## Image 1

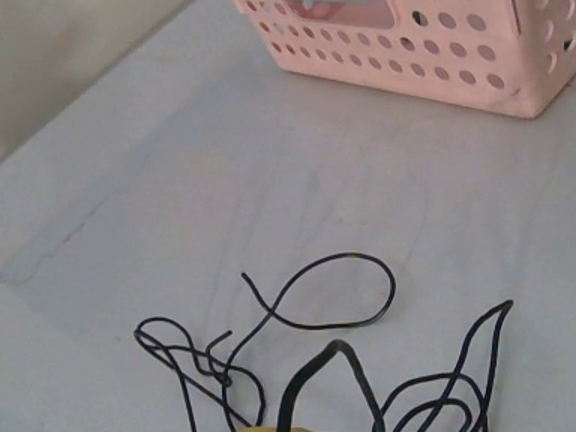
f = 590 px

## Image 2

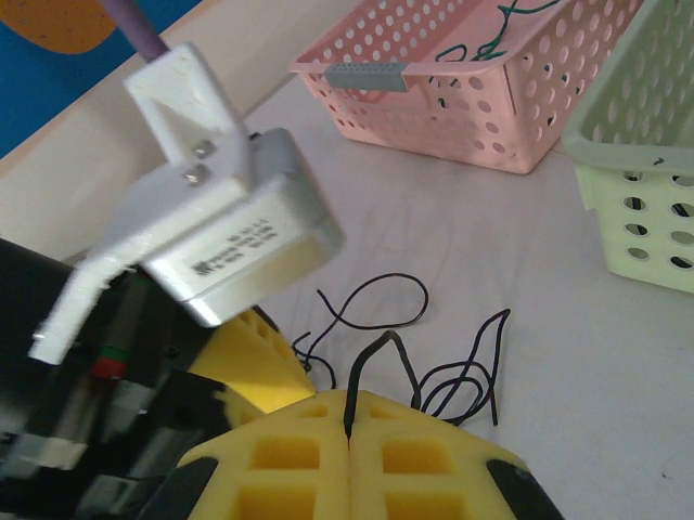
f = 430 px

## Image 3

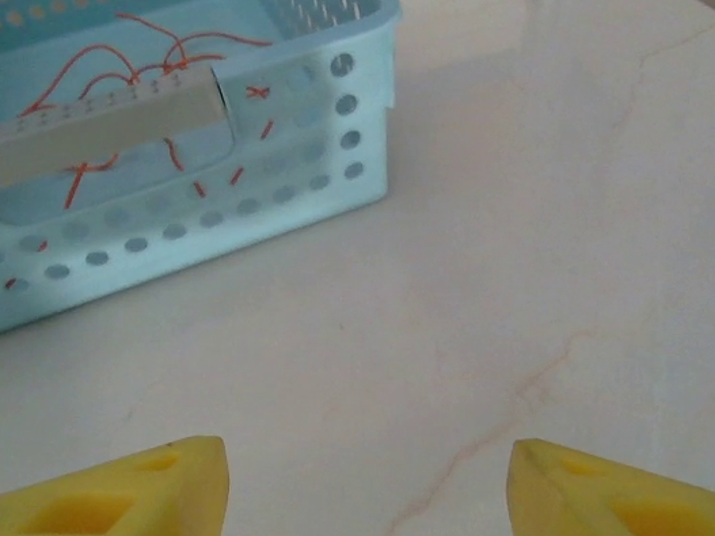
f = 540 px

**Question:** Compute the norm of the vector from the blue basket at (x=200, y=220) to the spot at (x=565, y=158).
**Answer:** 15.9 cm

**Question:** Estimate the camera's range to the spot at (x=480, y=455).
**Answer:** 15.6 cm

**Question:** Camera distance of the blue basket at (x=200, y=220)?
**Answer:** 19.6 cm

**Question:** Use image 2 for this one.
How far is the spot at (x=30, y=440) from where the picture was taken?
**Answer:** 8.8 cm

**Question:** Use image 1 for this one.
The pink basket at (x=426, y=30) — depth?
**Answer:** 26.2 cm

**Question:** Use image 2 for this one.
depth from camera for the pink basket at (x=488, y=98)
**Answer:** 22.5 cm

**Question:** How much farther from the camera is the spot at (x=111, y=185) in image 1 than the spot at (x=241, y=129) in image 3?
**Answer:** 24.2 cm

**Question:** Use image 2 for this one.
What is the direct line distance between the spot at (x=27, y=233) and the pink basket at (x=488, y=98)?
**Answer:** 61.7 cm

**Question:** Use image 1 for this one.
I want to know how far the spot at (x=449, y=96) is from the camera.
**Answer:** 29.2 cm

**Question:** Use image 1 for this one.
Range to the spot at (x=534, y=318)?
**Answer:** 20.2 cm

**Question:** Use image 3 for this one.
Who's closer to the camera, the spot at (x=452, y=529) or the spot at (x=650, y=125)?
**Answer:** the spot at (x=452, y=529)

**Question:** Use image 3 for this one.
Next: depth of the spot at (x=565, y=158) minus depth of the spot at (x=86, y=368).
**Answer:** 4.5 cm

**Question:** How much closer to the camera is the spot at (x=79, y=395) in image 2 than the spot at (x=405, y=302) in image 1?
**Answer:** 13.2 cm

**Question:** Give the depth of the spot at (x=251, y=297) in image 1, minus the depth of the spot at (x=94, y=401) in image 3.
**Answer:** 9.0 cm

